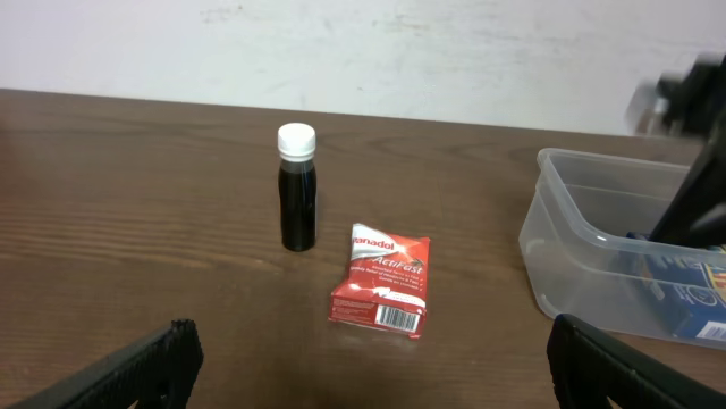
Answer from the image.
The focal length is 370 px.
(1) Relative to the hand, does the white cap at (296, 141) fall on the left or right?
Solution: left
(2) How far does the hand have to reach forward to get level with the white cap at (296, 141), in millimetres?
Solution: 208 mm
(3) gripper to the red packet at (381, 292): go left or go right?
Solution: right
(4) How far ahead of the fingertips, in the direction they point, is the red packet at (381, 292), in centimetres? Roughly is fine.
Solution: 14 cm
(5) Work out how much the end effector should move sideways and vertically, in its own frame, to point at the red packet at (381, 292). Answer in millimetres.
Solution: right 13 mm, down 102 mm
